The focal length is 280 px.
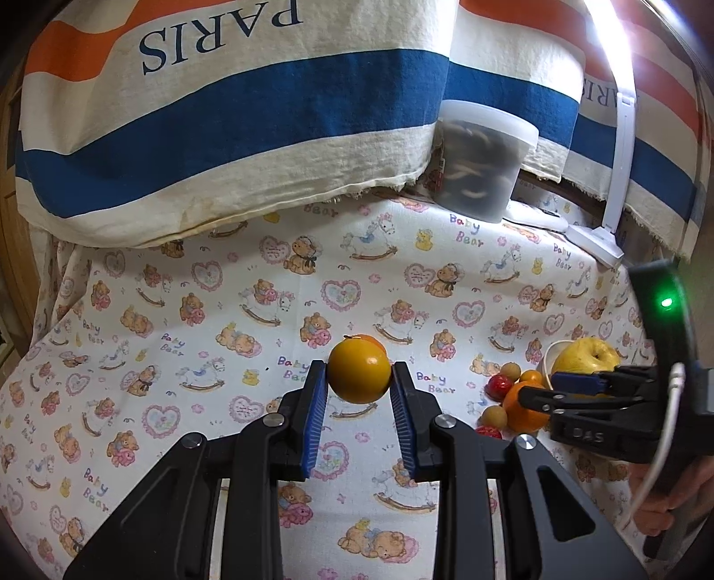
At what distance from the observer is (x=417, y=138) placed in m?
0.18

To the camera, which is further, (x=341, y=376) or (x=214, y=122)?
(x=214, y=122)

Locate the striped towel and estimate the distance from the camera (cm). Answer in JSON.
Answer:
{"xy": [223, 121], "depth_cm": 14.0}

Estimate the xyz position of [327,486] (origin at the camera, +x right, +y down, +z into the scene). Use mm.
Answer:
(-19, 125, 150)

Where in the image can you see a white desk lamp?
(618, 179)

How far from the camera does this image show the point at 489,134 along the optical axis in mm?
183

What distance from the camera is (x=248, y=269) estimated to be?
0.24m

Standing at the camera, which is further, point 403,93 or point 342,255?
point 342,255

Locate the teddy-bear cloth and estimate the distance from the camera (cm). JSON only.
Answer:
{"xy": [214, 312], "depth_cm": 24.9}

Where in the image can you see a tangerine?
(372,345)

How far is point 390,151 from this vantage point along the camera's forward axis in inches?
6.91

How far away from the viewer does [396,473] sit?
16.4 centimetres

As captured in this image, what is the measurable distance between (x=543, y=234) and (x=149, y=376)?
1.384 feet

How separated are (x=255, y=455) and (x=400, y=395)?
54 millimetres

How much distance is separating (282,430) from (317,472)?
115 millimetres

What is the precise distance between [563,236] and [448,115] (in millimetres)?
226

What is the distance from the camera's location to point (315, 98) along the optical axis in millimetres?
145

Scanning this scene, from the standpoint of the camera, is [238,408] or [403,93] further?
[238,408]

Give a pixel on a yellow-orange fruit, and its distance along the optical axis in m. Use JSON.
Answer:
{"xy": [359, 376], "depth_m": 0.107}

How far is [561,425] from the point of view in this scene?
0.373 feet

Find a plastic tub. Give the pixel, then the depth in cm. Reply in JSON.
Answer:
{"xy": [484, 167], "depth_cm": 20.6}

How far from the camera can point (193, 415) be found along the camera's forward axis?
173mm

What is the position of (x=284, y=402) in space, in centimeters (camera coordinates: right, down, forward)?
(-2.5, 3.7, 9.1)
